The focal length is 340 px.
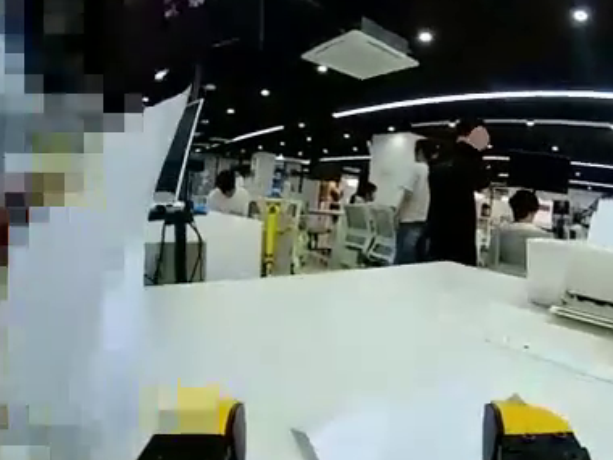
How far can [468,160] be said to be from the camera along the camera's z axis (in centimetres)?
208.0

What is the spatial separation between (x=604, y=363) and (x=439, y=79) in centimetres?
445.5

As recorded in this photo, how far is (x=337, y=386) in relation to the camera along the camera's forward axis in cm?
30.5

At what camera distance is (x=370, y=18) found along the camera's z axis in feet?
9.486

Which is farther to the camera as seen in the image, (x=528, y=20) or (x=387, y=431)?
(x=528, y=20)

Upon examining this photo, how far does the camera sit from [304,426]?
237mm

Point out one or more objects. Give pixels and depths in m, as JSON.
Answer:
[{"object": "white worktop", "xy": [378, 330], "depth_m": 0.460}]

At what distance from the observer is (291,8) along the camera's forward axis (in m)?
2.845

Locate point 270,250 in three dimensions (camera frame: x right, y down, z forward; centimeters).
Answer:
(-26.1, 14.7, 241.5)

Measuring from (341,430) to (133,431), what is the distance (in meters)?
0.167

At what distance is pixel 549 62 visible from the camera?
2.689 metres

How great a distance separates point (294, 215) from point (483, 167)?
1.415 m

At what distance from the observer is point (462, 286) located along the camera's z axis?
76.1cm

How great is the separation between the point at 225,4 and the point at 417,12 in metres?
2.795

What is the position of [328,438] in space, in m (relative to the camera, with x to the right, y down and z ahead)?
(0.011, 0.158, 0.224)

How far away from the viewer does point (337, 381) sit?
1.032 feet

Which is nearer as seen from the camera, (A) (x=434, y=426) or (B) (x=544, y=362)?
(A) (x=434, y=426)

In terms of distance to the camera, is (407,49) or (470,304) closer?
(470,304)
